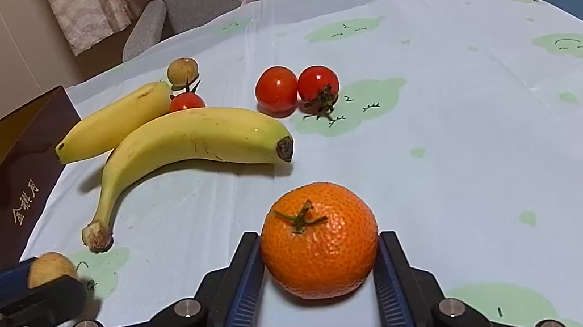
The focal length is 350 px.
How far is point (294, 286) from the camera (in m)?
0.103
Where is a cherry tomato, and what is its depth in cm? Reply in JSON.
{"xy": [276, 86], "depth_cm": 21.3}
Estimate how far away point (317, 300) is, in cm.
11.8
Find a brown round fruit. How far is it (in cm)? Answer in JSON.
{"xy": [49, 266], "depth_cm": 11.3}
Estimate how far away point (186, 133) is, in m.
0.181
